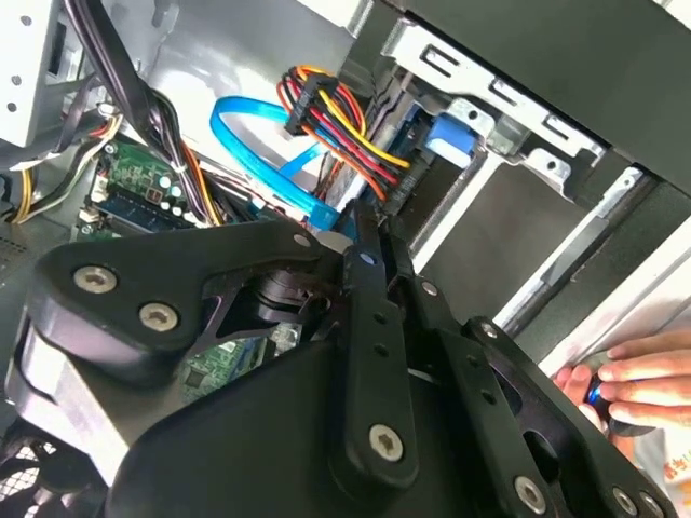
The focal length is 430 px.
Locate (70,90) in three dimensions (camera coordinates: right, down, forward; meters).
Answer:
(-0.144, -0.088, 0.223)

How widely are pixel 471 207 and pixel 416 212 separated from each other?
0.145 meters

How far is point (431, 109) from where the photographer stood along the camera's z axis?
0.497 feet

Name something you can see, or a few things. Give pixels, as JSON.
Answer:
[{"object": "blue wire", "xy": [251, 163]}]

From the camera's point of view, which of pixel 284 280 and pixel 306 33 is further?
pixel 306 33

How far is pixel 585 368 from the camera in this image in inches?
15.21

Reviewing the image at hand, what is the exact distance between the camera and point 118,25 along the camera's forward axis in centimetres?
22.4

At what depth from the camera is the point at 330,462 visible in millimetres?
62

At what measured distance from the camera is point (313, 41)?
0.279 meters

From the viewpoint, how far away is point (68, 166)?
313mm

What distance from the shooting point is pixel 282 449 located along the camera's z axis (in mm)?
62

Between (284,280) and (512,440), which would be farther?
(284,280)

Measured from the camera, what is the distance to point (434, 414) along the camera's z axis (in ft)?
0.269

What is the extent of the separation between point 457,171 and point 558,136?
1.43 inches

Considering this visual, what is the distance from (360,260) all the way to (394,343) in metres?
0.037

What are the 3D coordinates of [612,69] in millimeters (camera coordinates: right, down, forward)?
(81, -57, 128)

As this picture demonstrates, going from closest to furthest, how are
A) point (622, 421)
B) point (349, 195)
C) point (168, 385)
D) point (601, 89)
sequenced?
point (168, 385) → point (601, 89) → point (349, 195) → point (622, 421)

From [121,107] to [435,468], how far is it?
198mm
